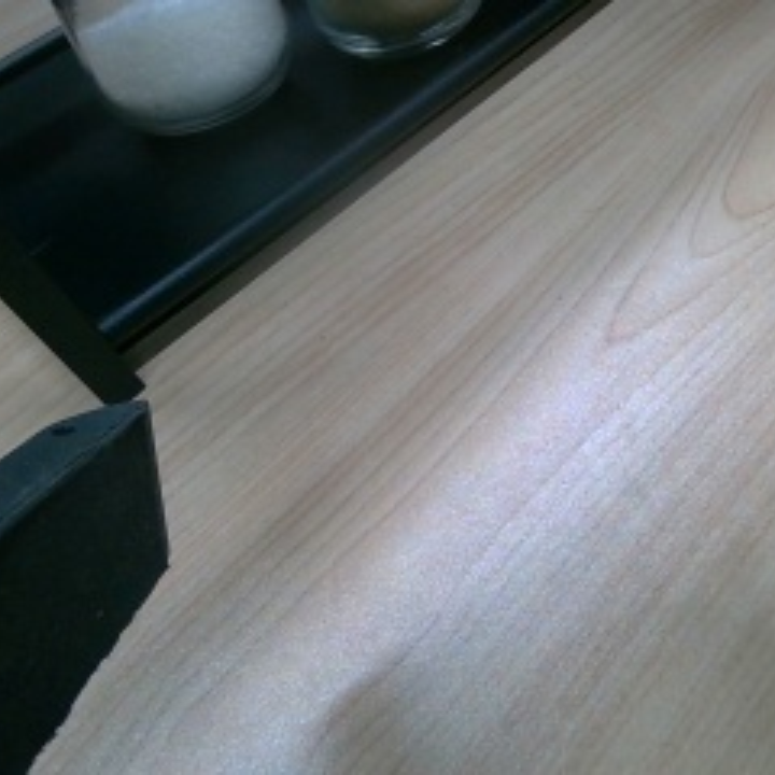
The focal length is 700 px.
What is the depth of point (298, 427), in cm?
15.2
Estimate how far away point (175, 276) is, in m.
0.172
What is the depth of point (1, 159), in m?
0.241
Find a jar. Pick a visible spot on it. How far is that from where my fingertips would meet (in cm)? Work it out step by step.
Where the fingertips would meet: pixel (486, 435), depth ≈ 11.4 cm
Jar: pixel (185, 56), depth ≈ 19.9 cm
Forward = object depth - fingertip depth = 19.9 - 11.4 = 8.5 cm
Right of the fingertips ≈ -7.8 cm
Down from the fingertips ≈ -10.2 cm
Distance = √(forward² + right² + down²) = √(8.5² + (-7.8)² + (-10.2)²) = 15.4 cm
